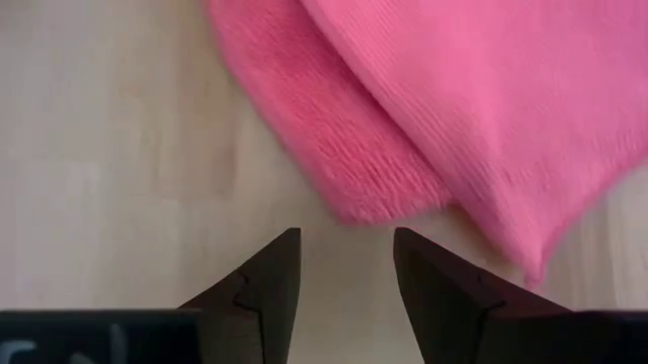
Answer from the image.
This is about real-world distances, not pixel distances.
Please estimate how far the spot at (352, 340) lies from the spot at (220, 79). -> 102 mm
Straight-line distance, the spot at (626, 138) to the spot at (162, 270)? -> 170 mm
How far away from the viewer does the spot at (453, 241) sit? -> 116 mm
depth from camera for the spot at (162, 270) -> 110 mm
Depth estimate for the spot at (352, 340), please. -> 110 mm
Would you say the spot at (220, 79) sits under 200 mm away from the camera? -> yes
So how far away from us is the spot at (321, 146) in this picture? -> 115 mm
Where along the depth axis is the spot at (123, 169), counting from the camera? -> 113 mm
